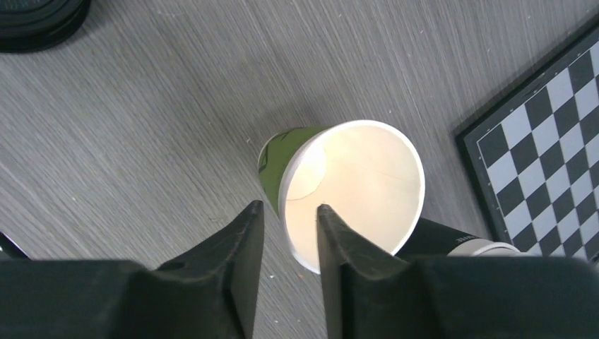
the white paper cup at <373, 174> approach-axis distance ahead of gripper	4.5cm
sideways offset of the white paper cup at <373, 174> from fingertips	right 5.4cm
